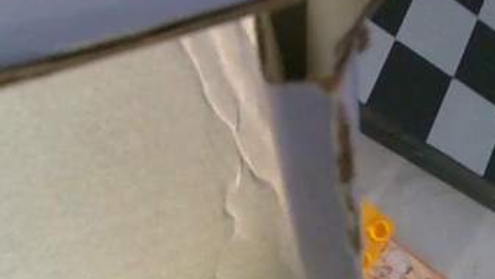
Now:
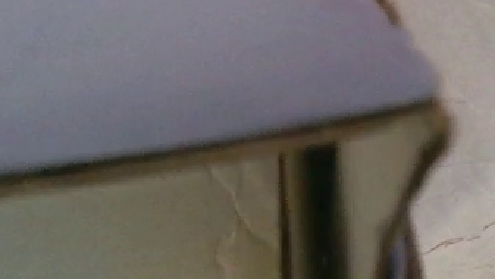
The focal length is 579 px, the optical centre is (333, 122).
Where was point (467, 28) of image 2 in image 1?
out of view
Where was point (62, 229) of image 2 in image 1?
out of view
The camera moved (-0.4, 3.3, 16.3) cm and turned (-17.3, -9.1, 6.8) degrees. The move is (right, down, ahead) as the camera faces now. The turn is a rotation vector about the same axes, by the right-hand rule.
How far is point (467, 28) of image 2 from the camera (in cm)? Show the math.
Match in image 1: out of view, so can't triangulate
Depth ≈ 15.4 cm
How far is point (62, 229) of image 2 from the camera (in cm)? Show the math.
Match in image 1: out of view, so can't triangulate
Depth ≈ 13.4 cm
